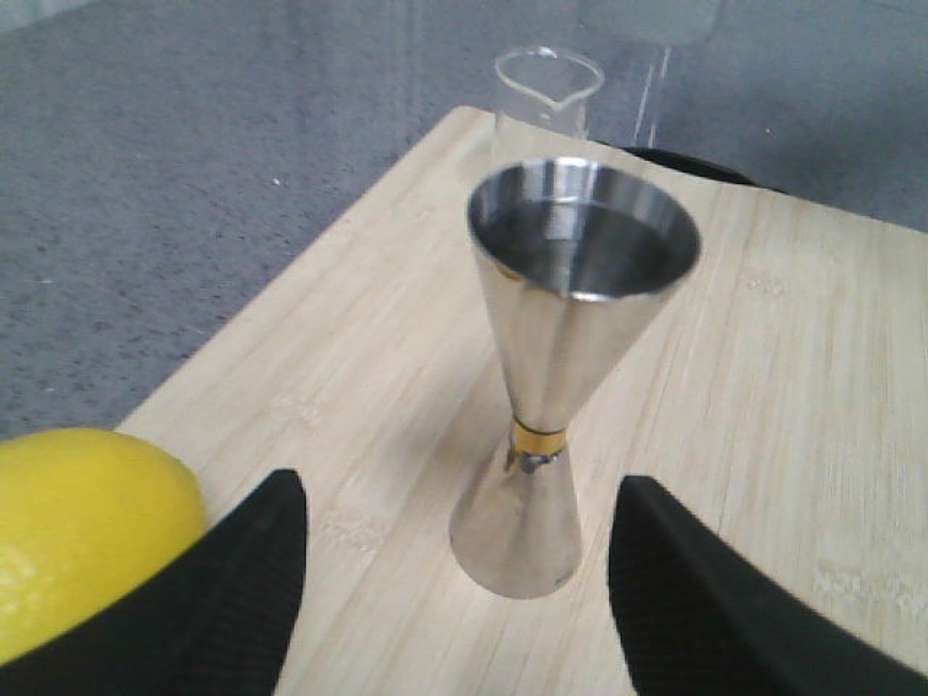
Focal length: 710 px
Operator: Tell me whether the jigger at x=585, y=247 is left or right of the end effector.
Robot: right
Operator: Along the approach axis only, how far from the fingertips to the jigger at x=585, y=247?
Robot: 5.9 cm
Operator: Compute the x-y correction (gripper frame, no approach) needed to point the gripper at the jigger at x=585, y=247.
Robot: right: 2.8 cm and up: 3.0 cm
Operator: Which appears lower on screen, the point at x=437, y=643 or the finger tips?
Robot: the point at x=437, y=643
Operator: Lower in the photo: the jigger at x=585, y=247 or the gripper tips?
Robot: the gripper tips
